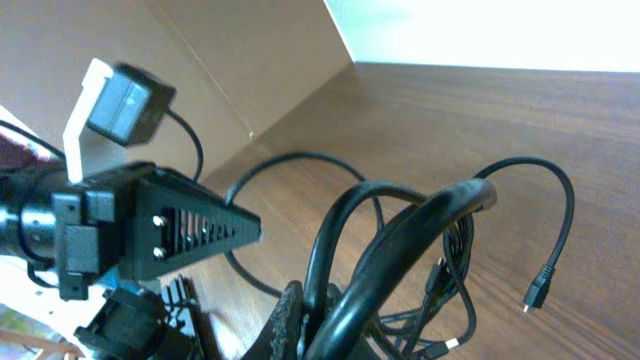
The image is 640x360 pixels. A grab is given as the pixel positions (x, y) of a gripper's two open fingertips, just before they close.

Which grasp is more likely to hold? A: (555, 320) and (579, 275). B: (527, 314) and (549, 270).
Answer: B

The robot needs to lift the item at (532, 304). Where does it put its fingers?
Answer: [[522, 283], [561, 305]]

